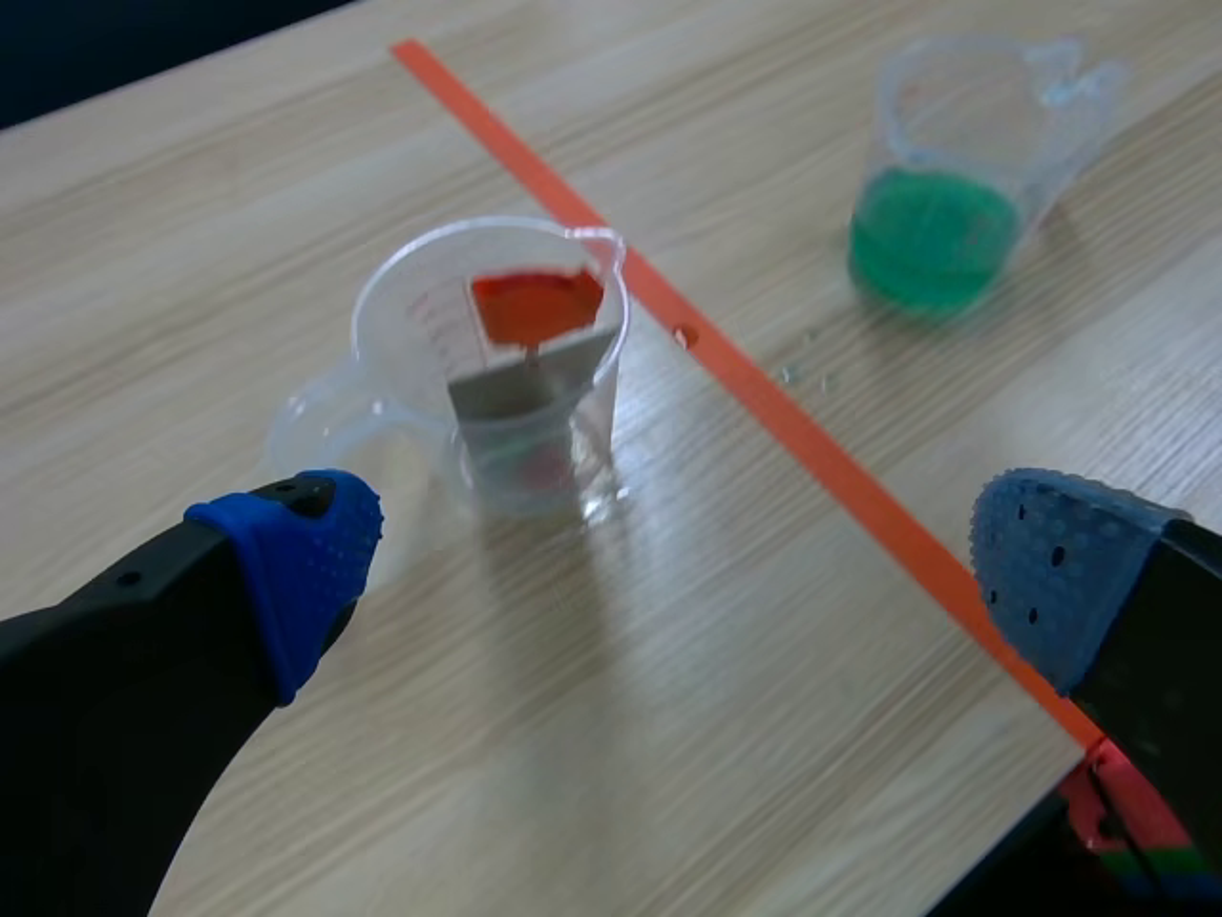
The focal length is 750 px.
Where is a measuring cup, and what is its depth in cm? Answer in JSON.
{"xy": [990, 123], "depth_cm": 33.8}
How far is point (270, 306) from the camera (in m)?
0.364
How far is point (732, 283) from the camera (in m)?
0.363
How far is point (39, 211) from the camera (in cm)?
40.1
